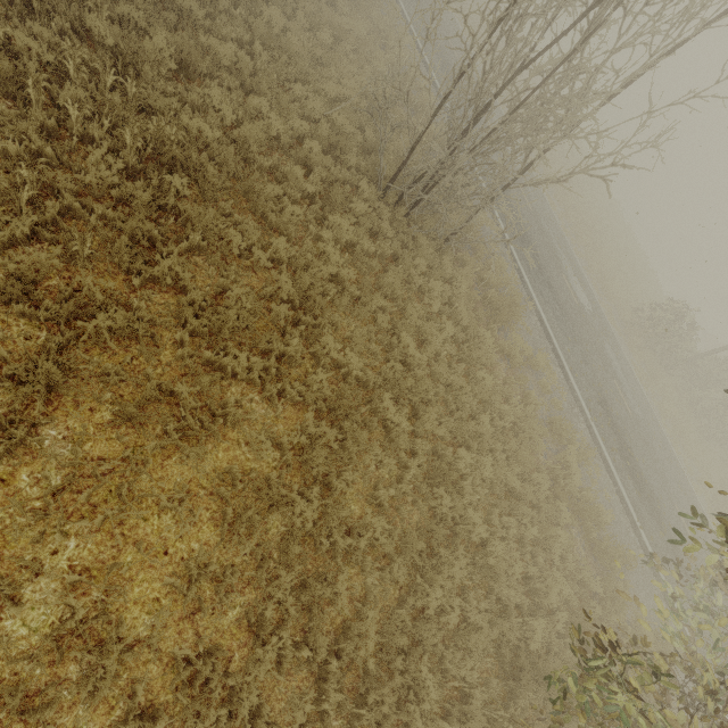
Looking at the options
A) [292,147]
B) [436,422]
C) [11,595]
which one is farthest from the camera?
[292,147]

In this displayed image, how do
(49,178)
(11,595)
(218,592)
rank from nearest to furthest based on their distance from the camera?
(11,595)
(218,592)
(49,178)

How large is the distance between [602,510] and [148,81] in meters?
14.2

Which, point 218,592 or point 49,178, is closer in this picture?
point 218,592

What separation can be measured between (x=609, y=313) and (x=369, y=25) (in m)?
17.2

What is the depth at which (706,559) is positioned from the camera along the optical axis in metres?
4.06

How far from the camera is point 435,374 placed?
8.56 meters

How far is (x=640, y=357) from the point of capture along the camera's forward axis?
18984 mm

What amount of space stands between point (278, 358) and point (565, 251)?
1716 cm

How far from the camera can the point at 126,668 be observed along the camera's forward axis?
384 centimetres

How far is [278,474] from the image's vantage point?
18.4 ft

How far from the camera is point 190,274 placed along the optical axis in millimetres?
5500

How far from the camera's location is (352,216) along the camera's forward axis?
28.3 feet

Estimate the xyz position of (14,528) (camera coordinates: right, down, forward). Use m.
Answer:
(-3.48, 1.63, 3.62)

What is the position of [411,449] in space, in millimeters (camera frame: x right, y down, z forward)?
(958, 1743, 7387)

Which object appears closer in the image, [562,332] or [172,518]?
[172,518]

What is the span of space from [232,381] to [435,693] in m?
5.33

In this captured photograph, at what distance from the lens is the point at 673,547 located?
12148mm

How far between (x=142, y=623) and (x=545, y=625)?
291 inches

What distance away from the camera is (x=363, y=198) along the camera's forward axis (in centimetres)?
912

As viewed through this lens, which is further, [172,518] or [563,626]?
[563,626]

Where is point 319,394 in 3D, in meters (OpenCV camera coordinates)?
(-0.75, 0.51, 6.11)

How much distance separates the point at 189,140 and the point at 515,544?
10.2 meters
